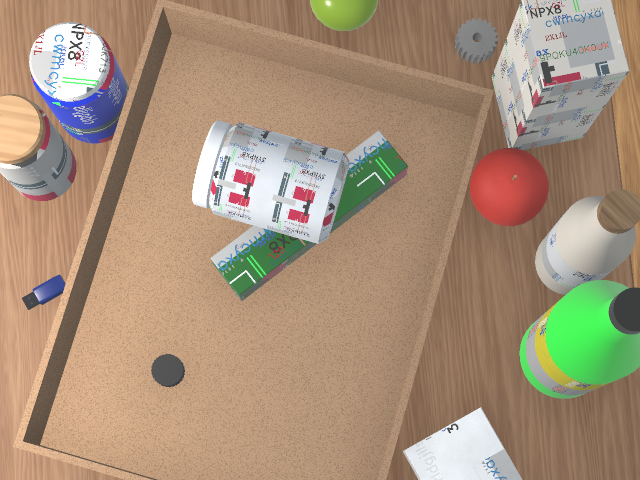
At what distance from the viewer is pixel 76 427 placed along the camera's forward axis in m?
1.244

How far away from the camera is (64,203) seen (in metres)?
1.283

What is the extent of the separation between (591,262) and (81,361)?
451 mm

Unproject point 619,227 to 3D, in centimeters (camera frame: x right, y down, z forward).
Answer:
(21.8, -0.9, 104.2)

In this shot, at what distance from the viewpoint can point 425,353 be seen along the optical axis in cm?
125.7

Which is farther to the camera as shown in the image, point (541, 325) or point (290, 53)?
point (290, 53)

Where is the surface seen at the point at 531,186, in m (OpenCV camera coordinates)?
(0.180, -0.046, 1.222)

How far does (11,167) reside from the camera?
1.154m

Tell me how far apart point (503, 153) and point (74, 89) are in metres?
0.368

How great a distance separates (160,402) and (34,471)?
123mm

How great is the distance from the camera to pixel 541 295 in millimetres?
1266

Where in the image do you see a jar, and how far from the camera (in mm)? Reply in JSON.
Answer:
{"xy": [270, 180], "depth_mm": 1163}

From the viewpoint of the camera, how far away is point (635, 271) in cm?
205.3

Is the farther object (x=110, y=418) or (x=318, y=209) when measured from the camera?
(x=110, y=418)

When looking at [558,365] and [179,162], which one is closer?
[558,365]

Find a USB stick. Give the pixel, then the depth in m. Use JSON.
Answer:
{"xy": [45, 292], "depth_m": 1.259}

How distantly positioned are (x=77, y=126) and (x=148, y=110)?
0.282 feet

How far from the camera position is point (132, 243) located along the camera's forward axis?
50.12 inches

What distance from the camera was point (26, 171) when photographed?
116.9 cm
